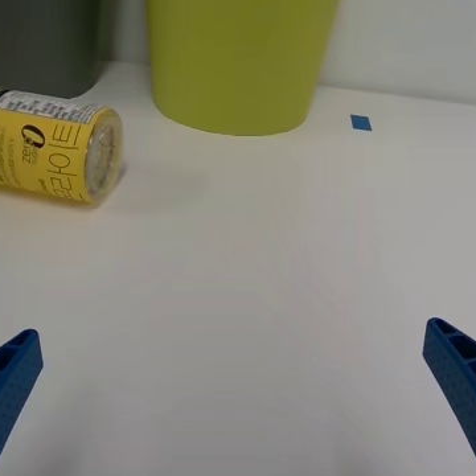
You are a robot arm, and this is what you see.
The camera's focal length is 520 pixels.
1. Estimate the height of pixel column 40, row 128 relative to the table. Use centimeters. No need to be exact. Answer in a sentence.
Pixel column 40, row 128 is 6 centimeters above the table.
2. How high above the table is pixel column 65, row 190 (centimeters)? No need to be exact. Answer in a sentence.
Relative to the table, the height of pixel column 65, row 190 is 2 centimeters.
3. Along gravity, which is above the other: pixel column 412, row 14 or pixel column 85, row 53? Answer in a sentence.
Of pixel column 412, row 14 and pixel column 85, row 53, pixel column 412, row 14 is higher.
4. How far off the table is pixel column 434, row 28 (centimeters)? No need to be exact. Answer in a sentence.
Measured up from the table, pixel column 434, row 28 is at 8 centimeters.
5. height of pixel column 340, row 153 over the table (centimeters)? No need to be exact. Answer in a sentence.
Pixel column 340, row 153 is 0 centimeters above the table.
